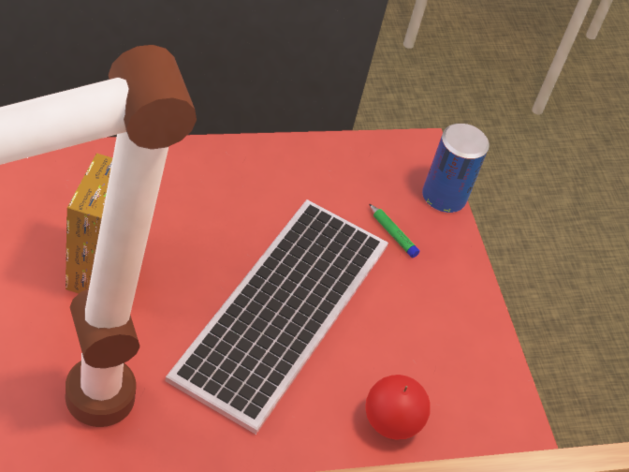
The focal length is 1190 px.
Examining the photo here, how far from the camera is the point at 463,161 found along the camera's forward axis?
5.327 feet

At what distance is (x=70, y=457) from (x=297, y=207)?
49.6 cm

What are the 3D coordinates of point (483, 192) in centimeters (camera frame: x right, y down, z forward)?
(40.2, -10.4, 285.0)

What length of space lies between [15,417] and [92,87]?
514 millimetres

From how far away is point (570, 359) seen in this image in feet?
8.447

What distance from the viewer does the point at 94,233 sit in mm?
1412

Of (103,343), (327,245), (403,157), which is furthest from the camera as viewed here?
(403,157)

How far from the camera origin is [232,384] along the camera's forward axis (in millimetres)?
1444

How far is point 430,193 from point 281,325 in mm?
326

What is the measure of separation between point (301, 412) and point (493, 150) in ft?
5.311

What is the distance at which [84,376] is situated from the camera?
4.440 ft

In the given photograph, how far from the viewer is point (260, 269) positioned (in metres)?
1.565

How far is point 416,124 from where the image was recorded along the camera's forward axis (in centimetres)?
296.2

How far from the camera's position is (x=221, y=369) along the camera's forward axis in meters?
1.458

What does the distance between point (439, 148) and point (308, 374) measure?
0.376m

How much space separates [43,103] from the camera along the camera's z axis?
1020mm

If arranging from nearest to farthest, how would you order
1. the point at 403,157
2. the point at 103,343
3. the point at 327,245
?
the point at 103,343, the point at 327,245, the point at 403,157

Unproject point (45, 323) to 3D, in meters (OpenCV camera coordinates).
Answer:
(-0.335, 0.109, 1.473)

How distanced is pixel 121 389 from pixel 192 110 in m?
0.473

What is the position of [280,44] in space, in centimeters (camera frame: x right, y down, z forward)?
(-6.0, -33.7, 209.5)

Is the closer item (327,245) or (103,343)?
(103,343)
